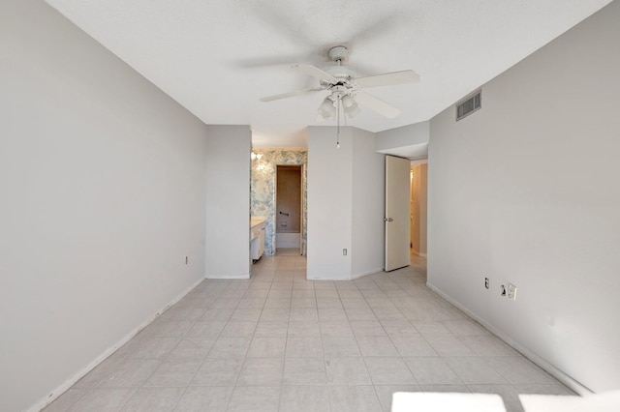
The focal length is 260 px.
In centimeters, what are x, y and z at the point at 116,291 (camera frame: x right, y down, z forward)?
(-160, 71, 219)

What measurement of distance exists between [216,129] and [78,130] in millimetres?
2450

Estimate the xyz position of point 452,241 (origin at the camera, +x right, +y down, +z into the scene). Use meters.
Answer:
(1.73, 0.43, 3.20)

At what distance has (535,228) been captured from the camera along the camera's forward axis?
204 cm

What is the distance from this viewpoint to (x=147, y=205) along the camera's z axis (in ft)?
8.61

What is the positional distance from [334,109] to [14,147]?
214 centimetres

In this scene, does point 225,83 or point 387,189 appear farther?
point 387,189

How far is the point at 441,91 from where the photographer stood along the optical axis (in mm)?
2785

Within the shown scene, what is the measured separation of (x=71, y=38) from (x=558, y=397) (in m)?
3.88

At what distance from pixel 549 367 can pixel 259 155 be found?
5498mm

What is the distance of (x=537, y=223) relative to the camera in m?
2.02

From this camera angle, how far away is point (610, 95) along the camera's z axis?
1538 millimetres

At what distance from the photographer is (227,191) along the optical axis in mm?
4129

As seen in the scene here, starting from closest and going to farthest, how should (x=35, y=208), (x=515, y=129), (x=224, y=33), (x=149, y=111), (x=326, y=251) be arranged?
(x=35, y=208)
(x=224, y=33)
(x=515, y=129)
(x=149, y=111)
(x=326, y=251)

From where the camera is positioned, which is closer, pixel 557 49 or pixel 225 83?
pixel 557 49

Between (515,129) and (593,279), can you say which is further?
(515,129)

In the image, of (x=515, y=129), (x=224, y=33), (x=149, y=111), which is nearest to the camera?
(x=224, y=33)

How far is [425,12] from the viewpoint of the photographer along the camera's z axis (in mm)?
1624

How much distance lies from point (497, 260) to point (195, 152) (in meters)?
3.80

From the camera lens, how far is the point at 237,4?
1565mm

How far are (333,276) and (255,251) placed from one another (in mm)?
1826

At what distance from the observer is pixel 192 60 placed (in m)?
2.20

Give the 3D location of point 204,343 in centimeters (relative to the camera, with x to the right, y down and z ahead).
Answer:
(-91, 119, 228)
